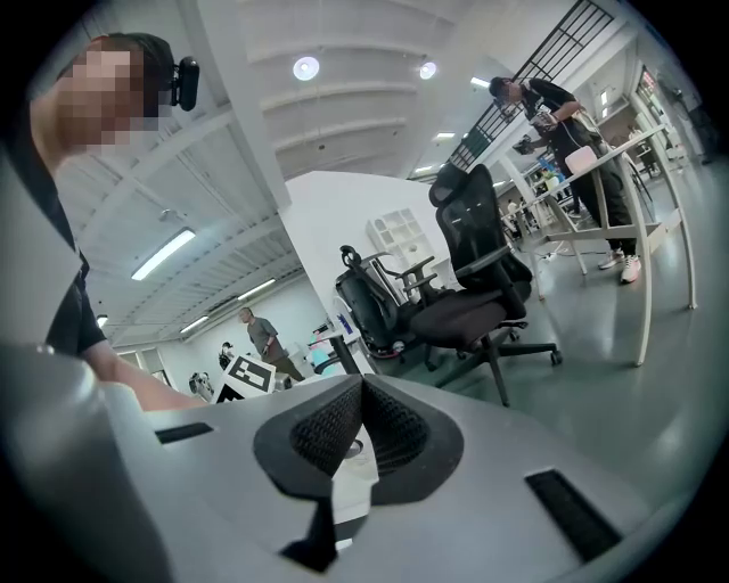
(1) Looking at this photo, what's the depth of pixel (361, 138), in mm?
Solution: Roughly 4988 millimetres.
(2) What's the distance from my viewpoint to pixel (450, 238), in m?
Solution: Roughly 1.002 metres.
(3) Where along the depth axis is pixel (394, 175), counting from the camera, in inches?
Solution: Roughly 271.5 inches.
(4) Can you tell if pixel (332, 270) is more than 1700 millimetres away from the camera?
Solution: Yes.
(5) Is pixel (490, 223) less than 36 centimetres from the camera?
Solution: No.
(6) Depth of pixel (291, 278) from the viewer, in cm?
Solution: Roughly 513.2 centimetres.
